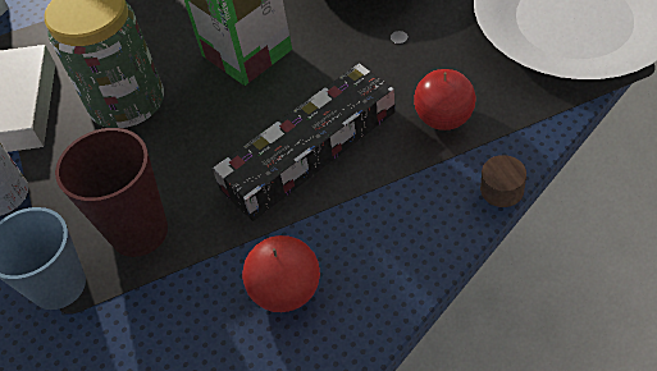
The scene depth at the cylinder at pixel (502, 181) is 74.5 cm.
Weighing the cup at pixel (105, 174) against the surface at (401, 60) for camera distance, the nearer is the cup at pixel (105, 174).
The range from the camera to the surface at (67, 96) is 90.1 cm.
From the viewpoint, the surface at (37, 19) is farther than the surface at (323, 155) by approximately 18.6 cm.
The estimated depth of the surface at (278, 243) from the camera is 69.4 cm.
By my estimate, the surface at (427, 59) is 87.9 cm from the camera.
In camera coordinates, the surface at (236, 73) has a depth of 87.7 cm.
